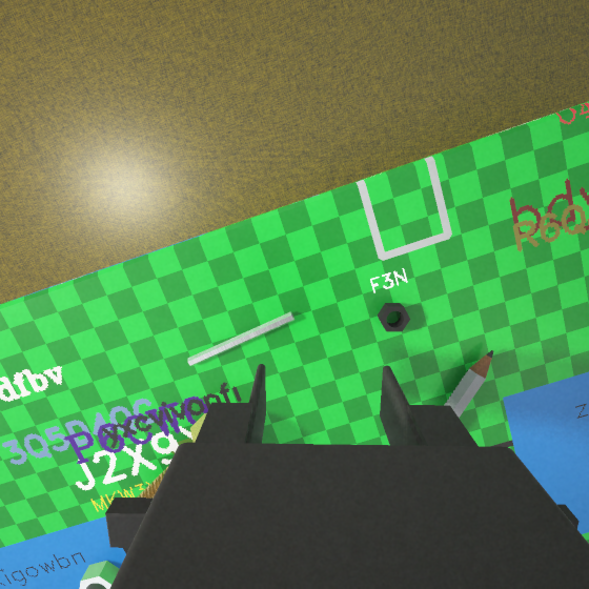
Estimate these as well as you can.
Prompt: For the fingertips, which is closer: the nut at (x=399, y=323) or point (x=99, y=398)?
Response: The nut at (x=399, y=323)

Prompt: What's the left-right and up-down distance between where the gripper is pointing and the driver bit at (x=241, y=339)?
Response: 38 millimeters to the left and 8 millimeters up

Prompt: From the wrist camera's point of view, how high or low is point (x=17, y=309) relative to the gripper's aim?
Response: 22 millimeters up

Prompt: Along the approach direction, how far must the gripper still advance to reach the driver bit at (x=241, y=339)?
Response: About 36 millimeters

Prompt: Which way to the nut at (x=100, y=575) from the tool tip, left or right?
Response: Left

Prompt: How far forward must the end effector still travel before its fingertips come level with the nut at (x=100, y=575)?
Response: About 25 millimeters

